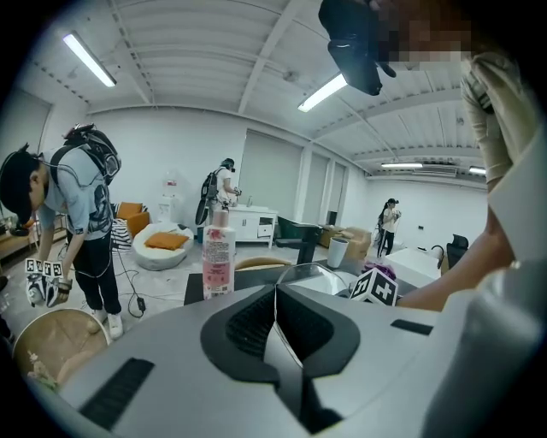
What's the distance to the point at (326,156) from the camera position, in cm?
333.8 centimetres.
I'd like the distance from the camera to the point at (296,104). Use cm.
189.4 centimetres.
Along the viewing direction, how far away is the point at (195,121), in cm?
195.7 centimetres.
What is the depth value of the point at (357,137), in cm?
242.8 centimetres.
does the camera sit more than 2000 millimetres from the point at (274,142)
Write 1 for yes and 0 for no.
1
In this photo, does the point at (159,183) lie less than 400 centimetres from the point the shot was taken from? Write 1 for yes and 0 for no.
1
